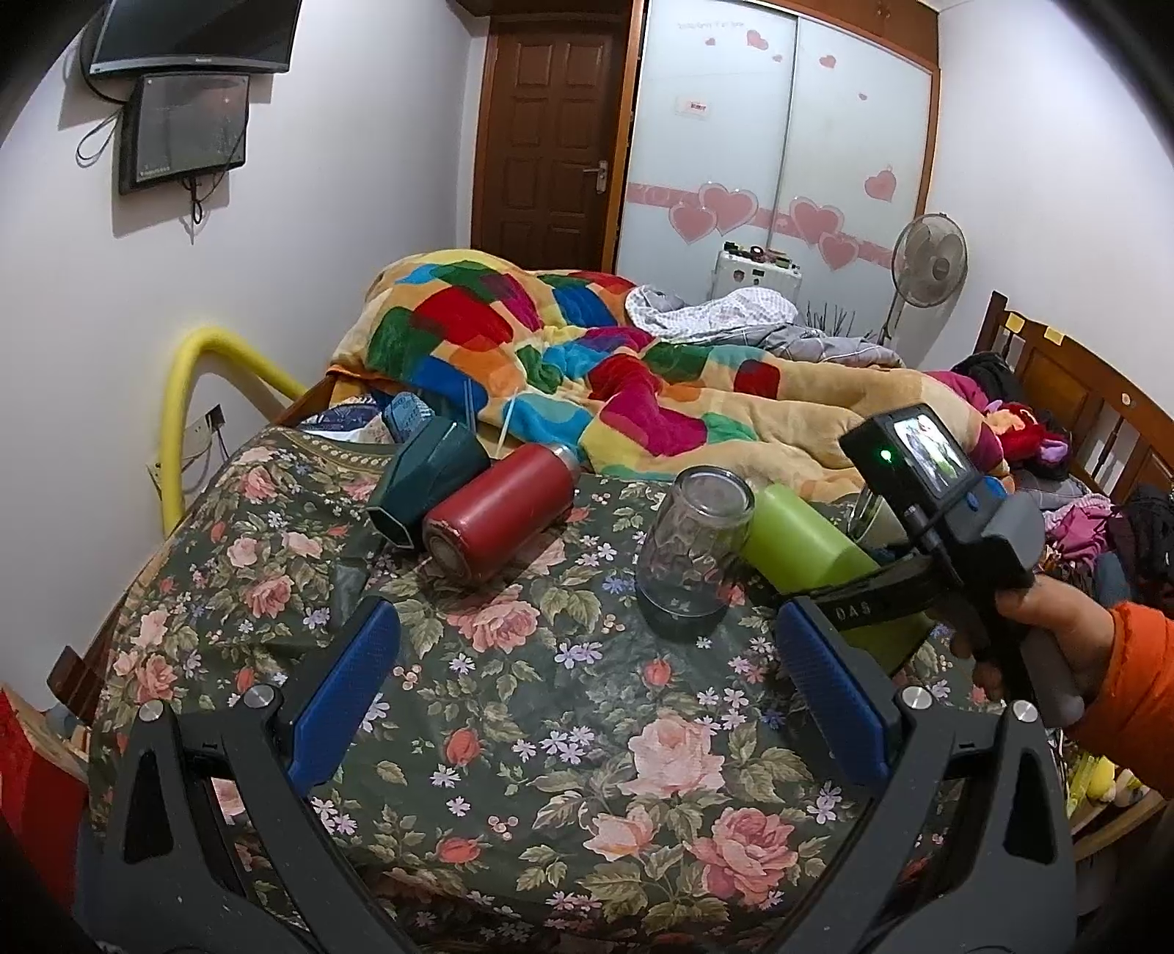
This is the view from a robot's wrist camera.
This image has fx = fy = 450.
The red bottle at (503, 508): how wide? Roughly is fine. about 6 cm
I want the one farther from the camera, the yellow tube at (221, 343) or the colourful quilt at (450, 326). the yellow tube
